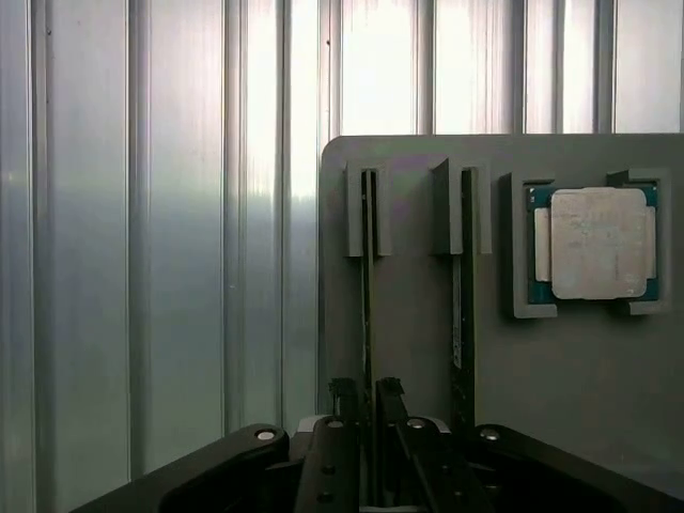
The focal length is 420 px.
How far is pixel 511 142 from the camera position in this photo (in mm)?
176

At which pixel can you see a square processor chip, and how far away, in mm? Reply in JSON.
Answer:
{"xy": [599, 243], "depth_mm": 162}

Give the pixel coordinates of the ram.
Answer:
(370, 278)

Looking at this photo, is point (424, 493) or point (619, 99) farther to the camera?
point (619, 99)

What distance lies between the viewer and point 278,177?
0.18 metres

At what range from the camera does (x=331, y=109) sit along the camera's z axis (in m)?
0.18

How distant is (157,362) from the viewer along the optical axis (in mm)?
176

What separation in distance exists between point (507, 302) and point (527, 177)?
0.05 meters

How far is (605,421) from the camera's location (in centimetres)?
17.8

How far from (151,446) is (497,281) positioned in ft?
0.53

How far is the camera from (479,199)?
0.15 meters

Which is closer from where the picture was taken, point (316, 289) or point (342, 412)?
point (342, 412)

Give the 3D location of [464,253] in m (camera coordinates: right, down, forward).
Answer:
(0.046, -0.003, 0.155)

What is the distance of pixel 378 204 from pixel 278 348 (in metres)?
0.07

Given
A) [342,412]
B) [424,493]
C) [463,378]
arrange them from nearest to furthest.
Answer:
[424,493]
[342,412]
[463,378]

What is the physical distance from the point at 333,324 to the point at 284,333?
22 mm

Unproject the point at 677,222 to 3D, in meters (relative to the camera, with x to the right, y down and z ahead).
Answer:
(0.144, -0.017, 0.178)

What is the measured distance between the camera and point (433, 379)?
0.17m

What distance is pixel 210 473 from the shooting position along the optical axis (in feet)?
0.28

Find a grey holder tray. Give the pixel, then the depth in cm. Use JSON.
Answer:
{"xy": [417, 341], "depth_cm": 17.4}
